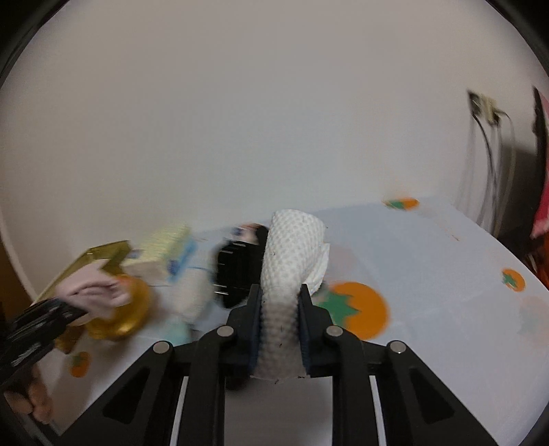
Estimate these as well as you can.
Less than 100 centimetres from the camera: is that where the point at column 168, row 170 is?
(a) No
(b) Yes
b
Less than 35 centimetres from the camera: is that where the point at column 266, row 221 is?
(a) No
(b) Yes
a
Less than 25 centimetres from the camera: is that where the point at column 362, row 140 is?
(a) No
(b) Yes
a
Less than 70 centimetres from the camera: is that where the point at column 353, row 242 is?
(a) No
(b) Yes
b
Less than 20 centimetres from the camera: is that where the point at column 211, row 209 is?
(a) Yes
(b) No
b
